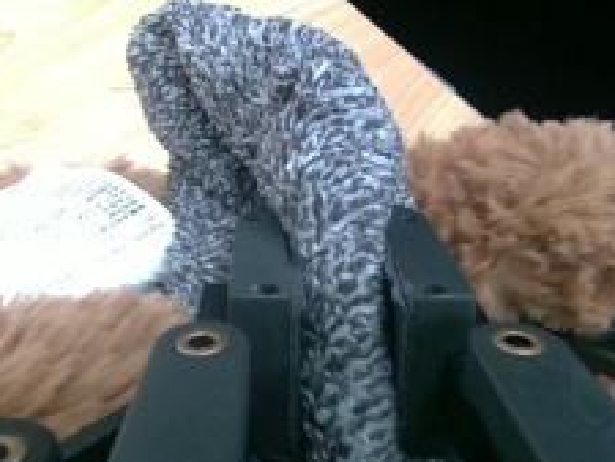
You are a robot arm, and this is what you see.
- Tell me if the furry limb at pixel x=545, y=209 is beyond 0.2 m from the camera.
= no
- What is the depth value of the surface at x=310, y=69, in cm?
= 10.7
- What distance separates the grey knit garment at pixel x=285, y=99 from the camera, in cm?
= 10.9
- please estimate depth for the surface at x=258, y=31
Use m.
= 0.119
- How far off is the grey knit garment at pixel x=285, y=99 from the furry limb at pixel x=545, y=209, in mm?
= 74
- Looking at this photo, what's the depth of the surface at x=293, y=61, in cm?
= 11.0
